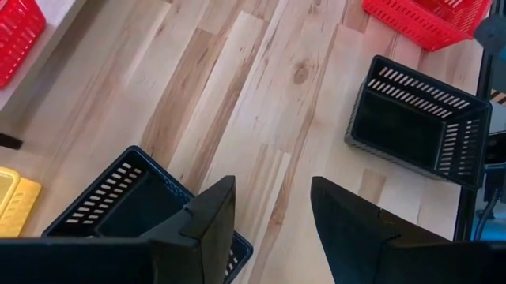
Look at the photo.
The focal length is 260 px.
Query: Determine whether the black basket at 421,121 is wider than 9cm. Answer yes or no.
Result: yes
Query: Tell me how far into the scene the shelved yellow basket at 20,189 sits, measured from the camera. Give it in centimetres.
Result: 23.6cm
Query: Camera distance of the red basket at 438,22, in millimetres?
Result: 325mm
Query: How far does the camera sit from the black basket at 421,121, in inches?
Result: 13.9in
